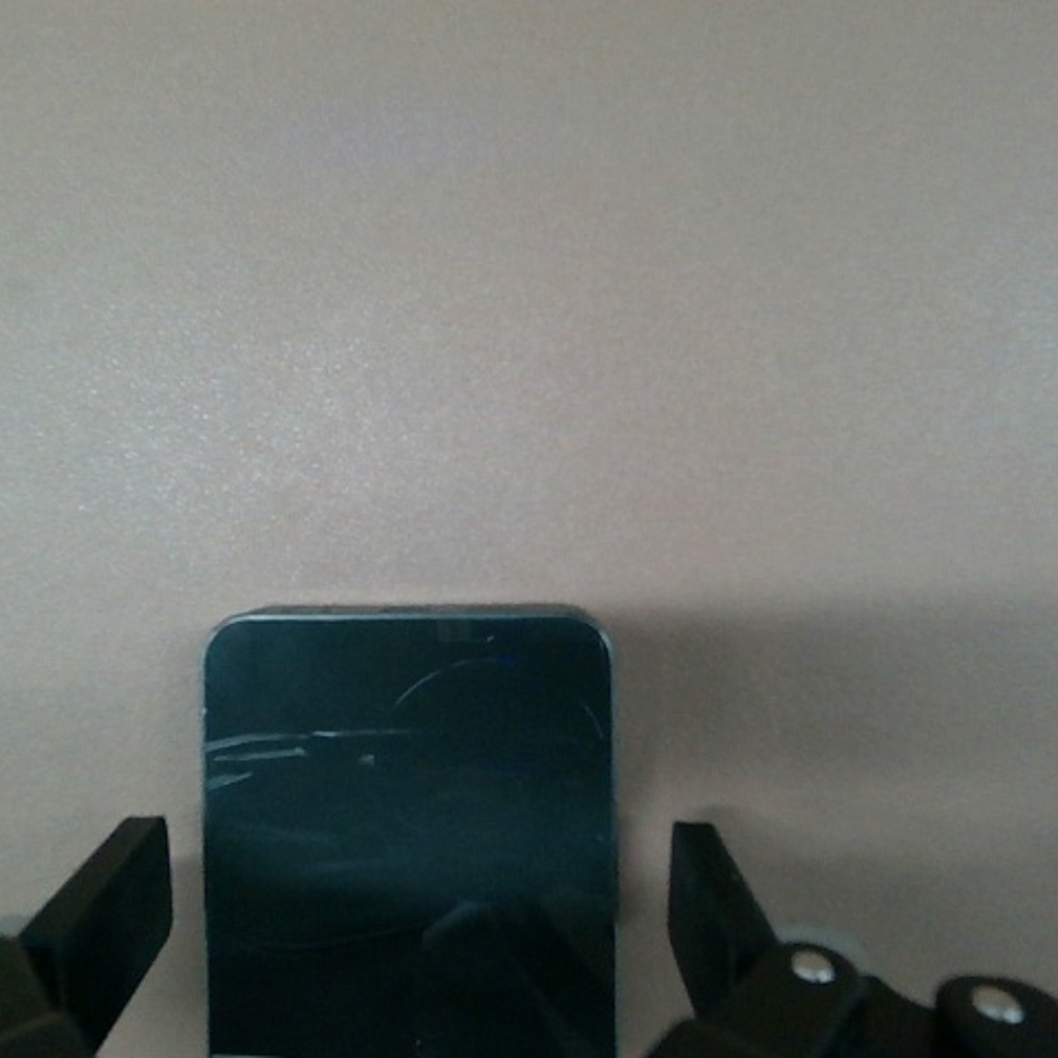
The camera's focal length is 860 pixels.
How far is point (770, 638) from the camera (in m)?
0.160
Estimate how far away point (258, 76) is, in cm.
16.7
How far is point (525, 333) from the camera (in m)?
0.163
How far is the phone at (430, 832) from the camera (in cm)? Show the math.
Physical size ≈ 7.1 cm
Edge pixels: (206, 832), (613, 832)
Size in the image = 613 − 206 = 407 px
Depth = focal length × physical size ÷ size in the image = 860 × 7.1 ÷ 407 = 15.0 cm
